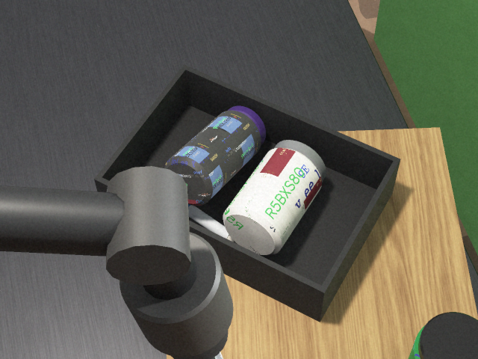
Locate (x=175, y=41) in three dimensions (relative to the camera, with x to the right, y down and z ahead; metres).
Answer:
(-0.090, -0.194, 1.273)

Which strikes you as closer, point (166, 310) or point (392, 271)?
point (166, 310)

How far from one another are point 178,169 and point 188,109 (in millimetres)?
180

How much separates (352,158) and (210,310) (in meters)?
0.512

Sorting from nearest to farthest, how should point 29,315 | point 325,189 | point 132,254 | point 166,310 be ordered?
point 132,254
point 166,310
point 29,315
point 325,189

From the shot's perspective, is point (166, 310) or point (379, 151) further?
point (379, 151)

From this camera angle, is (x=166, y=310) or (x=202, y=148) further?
(x=202, y=148)

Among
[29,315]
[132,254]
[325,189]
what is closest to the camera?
[132,254]

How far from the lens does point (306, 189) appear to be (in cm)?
105.5

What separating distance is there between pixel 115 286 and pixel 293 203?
23.1cm

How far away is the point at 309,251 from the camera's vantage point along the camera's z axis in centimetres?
108.2

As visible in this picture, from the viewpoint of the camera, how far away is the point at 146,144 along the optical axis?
3.719 feet

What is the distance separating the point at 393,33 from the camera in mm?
2076

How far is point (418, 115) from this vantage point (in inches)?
80.26

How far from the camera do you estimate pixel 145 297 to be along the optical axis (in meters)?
0.630

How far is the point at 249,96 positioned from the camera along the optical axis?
3.679 ft

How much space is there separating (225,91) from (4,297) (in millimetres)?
365

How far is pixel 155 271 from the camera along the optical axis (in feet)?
1.867

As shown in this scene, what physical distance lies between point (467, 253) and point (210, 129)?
34.0 centimetres

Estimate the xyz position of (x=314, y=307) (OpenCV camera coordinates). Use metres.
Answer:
(0.085, 0.143, 1.012)

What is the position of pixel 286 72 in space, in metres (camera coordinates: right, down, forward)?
(0.065, -0.146, 1.239)

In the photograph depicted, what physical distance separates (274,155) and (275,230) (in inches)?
3.99

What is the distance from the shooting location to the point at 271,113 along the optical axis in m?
1.121
